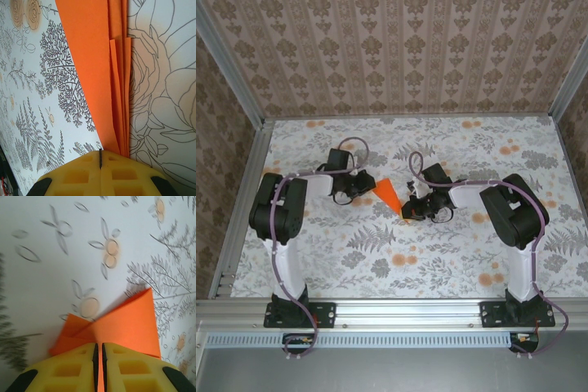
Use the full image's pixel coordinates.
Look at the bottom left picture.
Give the along-axis distance from the fingertip plane to the plane at [129, 322].
[a] 22 millimetres
[b] 39 millimetres

a

left or right for the plane at [129, 322]
[a] right
[b] left

a

In the eye-in-hand camera, how far vertically is the plane at [129, 322] from the gripper's approach line?

Up: 2 millimetres

